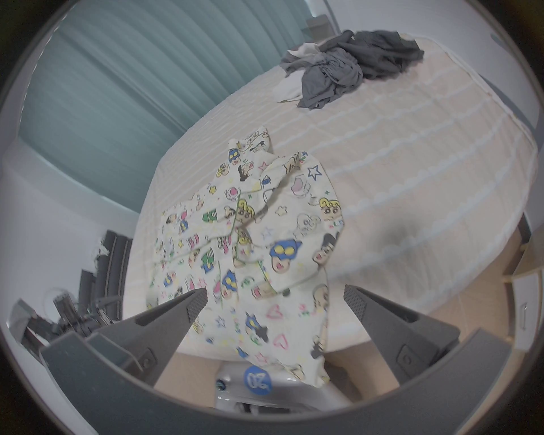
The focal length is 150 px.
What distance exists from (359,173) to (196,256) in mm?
383

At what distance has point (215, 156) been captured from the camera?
1.659 feet

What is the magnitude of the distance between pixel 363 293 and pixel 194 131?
4.018 ft

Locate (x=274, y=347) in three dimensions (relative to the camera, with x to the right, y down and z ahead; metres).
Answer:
(0.004, 0.195, 0.177)

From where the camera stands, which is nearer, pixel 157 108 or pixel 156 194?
pixel 156 194

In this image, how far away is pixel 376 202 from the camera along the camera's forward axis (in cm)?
19.0

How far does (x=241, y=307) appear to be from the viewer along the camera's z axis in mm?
214

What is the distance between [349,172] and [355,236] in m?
0.113

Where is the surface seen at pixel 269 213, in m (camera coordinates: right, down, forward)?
(-0.003, -0.008, 0.273)

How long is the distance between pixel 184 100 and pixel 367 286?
1.727 m

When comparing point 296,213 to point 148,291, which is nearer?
point 296,213

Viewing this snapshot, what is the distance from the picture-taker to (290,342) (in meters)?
0.171

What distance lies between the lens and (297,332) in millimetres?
172

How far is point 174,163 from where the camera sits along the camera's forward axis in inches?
31.12

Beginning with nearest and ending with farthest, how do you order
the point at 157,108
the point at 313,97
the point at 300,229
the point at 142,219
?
the point at 300,229
the point at 313,97
the point at 142,219
the point at 157,108

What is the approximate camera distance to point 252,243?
0.256 meters

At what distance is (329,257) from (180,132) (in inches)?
68.80

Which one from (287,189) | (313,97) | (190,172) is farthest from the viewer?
(190,172)

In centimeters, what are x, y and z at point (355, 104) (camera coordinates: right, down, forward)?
(21.0, -28.2, 27.9)

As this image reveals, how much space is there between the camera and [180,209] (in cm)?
46.2

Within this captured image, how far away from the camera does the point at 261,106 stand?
1.692ft

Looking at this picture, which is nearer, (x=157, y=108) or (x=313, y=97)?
(x=313, y=97)

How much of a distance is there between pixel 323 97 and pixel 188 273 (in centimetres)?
57.1
